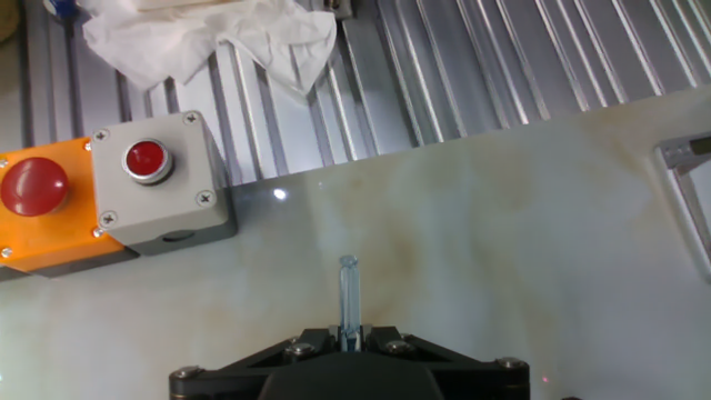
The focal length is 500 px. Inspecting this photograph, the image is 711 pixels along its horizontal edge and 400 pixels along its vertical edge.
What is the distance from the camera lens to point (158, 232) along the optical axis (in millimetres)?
344

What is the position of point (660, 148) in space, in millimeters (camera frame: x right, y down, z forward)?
(267, -42, 446)

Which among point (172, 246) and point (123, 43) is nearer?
point (172, 246)

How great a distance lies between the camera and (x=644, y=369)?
39.3 centimetres

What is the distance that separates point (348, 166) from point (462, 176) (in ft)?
0.326

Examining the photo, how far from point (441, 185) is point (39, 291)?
327mm

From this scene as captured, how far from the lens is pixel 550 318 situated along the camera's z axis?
0.401 metres

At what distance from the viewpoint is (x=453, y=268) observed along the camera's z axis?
408mm

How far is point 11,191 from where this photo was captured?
0.317 meters

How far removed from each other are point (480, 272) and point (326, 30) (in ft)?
0.836

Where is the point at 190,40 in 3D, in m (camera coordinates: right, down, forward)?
(-0.150, -0.138, 0.448)

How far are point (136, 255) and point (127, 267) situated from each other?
0.55 inches

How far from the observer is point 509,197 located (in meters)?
0.430

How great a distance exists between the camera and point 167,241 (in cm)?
36.9

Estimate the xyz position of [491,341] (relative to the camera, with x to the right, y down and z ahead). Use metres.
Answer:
(0.103, 0.114, 0.392)

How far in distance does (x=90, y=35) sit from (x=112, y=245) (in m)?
0.208

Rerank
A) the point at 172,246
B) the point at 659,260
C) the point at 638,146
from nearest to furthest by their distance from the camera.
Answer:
the point at 172,246, the point at 659,260, the point at 638,146

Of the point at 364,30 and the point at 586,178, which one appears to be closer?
the point at 586,178

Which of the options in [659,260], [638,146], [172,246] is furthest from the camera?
[638,146]

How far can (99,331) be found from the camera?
1.232 feet

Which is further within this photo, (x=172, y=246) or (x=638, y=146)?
(x=638, y=146)

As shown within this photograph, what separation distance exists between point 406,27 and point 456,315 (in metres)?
0.270

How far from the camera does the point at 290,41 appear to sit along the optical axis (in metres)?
0.458
